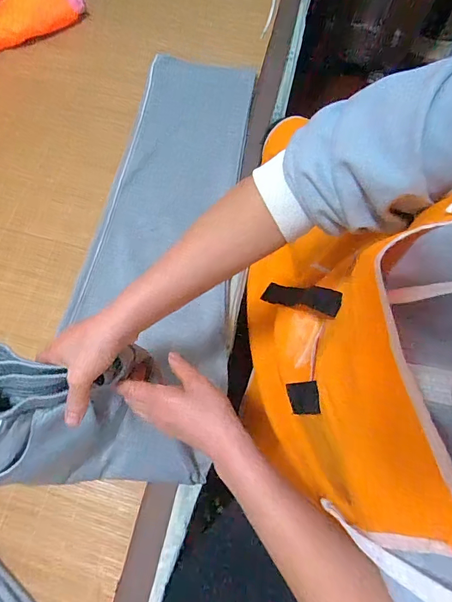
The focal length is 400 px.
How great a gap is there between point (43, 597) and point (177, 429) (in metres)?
0.330

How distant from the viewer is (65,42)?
0.732 m

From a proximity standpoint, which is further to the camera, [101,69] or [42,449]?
[101,69]

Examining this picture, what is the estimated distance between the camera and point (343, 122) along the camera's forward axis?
0.277m

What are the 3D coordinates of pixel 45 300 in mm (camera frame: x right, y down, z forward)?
(-293, -6, 631)

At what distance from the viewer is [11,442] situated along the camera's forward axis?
45.4 centimetres

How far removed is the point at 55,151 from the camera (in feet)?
2.343

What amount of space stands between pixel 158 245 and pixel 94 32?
1.651ft

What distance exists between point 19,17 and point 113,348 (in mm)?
786

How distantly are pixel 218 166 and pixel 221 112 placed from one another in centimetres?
10.9

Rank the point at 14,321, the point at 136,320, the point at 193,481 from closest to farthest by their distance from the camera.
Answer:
the point at 136,320 < the point at 193,481 < the point at 14,321

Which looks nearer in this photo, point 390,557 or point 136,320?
point 390,557

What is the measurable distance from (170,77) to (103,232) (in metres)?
0.307

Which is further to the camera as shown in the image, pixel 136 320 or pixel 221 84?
pixel 221 84

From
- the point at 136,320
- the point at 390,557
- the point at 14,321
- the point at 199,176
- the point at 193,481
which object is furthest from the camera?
the point at 199,176

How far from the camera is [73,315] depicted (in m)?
0.623

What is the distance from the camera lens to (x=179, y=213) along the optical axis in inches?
26.49

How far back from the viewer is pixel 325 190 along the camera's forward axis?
29.0 cm

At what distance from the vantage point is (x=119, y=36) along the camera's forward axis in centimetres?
74.9

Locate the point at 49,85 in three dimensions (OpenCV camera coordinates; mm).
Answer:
(-356, -434, 729)

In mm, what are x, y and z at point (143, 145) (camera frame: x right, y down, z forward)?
(-147, -276, 658)

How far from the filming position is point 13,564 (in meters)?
0.553
